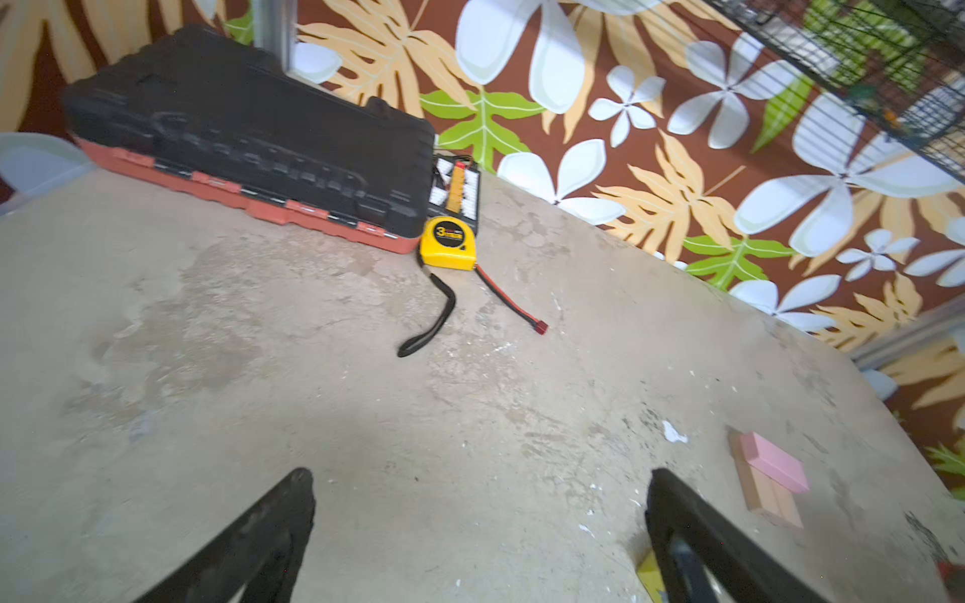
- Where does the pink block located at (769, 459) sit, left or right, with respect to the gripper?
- Right
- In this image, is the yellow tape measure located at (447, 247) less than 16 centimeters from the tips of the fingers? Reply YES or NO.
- NO
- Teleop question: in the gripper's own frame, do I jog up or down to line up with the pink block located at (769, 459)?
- Down
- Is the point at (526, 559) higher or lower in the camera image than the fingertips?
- Lower
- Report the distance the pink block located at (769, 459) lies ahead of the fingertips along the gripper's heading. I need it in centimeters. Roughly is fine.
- 17 centimeters
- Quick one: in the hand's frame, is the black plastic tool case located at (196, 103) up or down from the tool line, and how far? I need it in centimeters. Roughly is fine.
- 10 centimeters up
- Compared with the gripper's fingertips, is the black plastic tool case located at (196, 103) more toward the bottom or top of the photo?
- Top
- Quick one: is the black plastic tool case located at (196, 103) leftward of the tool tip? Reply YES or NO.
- YES
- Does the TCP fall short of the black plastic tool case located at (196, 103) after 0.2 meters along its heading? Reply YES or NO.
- YES
